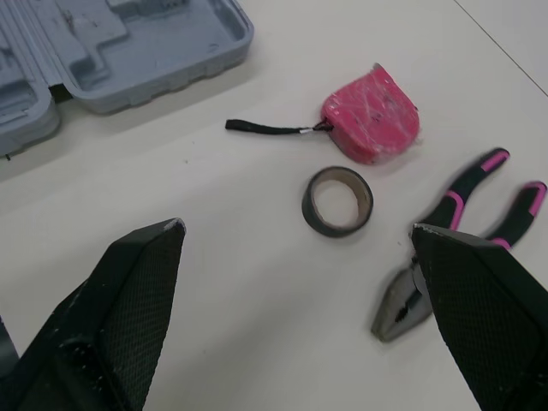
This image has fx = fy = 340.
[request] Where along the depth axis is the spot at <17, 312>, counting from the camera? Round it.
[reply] 16cm
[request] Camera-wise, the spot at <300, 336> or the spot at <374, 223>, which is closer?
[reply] the spot at <300, 336>
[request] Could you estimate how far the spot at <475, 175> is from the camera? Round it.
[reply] 21cm
